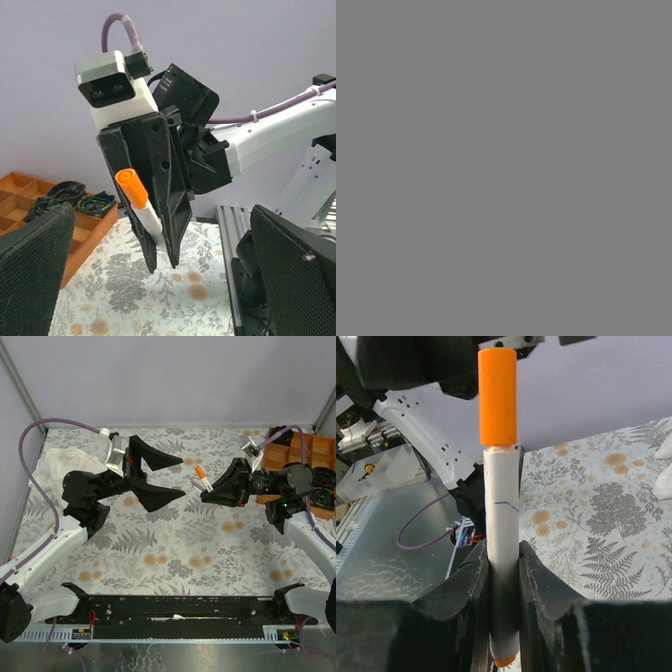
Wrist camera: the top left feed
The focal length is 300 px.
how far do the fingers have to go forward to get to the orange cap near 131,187 2.8 cm from the fingertips.
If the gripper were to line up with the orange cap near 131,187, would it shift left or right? The answer is left.
